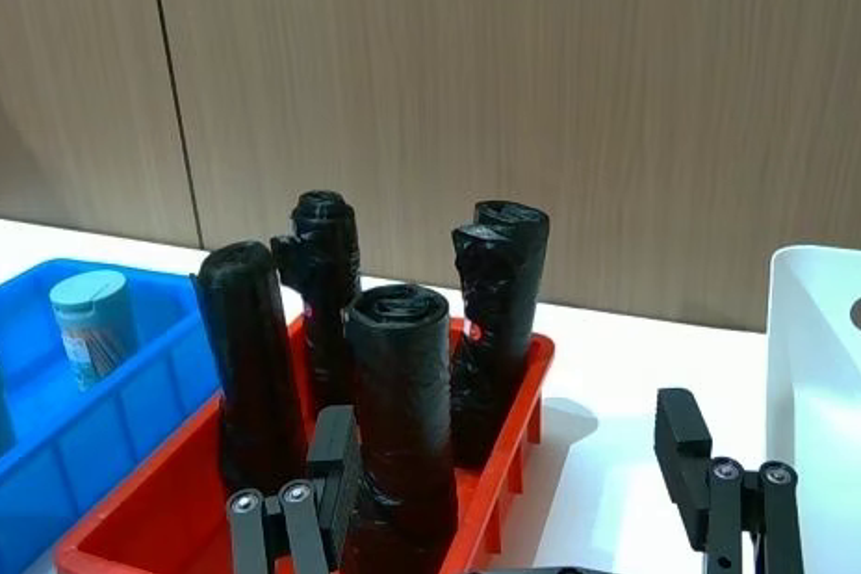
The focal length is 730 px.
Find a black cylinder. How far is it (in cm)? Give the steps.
Pixel: (260, 450)
Endpoints: (219, 373), (291, 363)
Size in the image = √((291 - 219)² + (373 - 363)²) = 73 px
Real size ≈ 3.7 cm
Distance from the camera = focal length × real size / size in the image = 730 × 3.7 / 73 = 37.0 cm
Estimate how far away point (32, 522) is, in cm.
39.2
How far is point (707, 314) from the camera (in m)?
0.621
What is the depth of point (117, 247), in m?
0.775
